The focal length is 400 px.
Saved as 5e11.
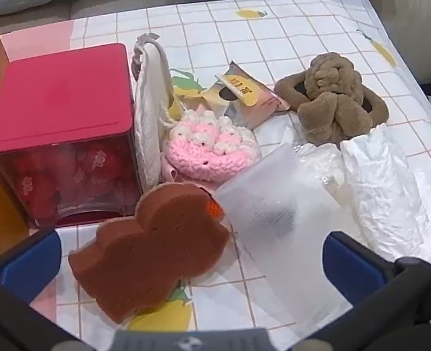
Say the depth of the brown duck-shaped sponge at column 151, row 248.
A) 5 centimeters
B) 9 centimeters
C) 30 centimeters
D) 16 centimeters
C
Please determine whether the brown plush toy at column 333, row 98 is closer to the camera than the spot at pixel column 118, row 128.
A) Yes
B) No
B
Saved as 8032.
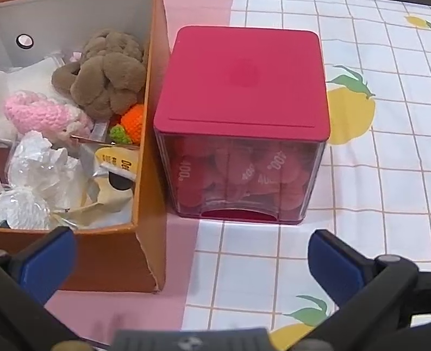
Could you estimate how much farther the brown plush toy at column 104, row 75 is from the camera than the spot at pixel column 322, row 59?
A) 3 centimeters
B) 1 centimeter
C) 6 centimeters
C
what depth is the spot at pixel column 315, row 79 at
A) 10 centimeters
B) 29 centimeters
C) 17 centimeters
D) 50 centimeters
B
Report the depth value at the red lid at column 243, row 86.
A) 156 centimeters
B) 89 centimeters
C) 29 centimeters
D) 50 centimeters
C
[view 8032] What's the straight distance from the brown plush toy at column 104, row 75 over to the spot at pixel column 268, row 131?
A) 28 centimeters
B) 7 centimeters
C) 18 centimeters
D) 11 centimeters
C
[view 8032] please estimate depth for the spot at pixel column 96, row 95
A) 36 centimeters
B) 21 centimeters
A
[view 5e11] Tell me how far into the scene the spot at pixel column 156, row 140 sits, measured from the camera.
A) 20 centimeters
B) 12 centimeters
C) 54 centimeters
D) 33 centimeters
D
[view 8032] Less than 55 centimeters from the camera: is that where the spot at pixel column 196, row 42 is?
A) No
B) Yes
B
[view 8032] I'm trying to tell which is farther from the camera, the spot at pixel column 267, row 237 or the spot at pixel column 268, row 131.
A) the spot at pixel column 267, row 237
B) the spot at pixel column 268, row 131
A
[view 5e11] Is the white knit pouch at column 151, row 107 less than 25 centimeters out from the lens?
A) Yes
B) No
B
